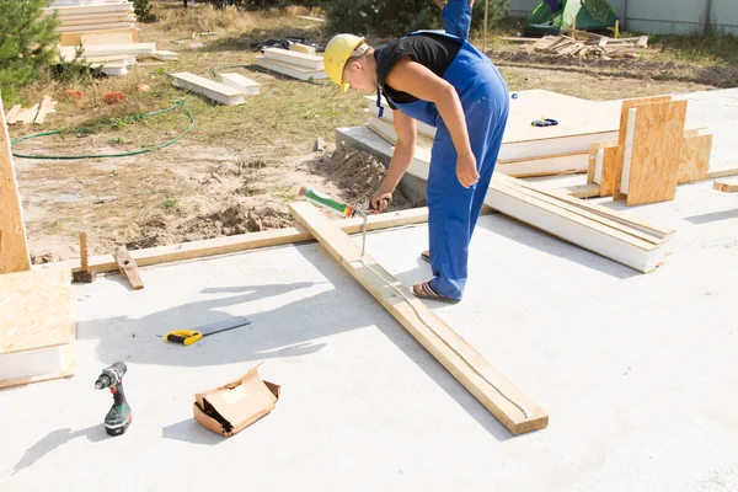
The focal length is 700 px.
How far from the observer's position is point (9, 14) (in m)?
10.4

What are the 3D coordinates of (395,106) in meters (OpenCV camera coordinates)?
(0.14, -0.74, 3.67)

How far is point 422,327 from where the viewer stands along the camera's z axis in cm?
355

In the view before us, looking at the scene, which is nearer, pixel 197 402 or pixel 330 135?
pixel 197 402

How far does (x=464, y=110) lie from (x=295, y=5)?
933 inches

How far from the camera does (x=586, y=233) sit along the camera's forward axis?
4641 mm

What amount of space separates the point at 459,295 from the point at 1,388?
234 centimetres

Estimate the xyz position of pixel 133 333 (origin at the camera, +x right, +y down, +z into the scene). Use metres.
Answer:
(-1.24, 0.46, 3.66)

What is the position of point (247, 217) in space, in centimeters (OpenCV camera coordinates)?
(-104, -25, 598)

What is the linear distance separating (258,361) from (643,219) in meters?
3.05

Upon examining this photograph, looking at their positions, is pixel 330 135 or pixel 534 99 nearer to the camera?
pixel 534 99

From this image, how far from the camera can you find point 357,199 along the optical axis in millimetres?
6859

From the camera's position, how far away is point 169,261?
454 centimetres

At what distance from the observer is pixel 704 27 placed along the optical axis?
18.1 meters

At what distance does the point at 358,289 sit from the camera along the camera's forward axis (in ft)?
13.7

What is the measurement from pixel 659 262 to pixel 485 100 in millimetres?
1758

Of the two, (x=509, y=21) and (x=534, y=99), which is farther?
(x=509, y=21)

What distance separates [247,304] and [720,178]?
4.47 m

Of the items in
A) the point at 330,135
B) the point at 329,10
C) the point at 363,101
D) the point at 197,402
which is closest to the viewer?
the point at 197,402

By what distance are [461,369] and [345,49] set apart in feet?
5.40

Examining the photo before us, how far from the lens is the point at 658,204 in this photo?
5.56 metres

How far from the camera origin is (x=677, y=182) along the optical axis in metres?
5.84

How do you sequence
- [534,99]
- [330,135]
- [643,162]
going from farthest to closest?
[330,135]
[534,99]
[643,162]
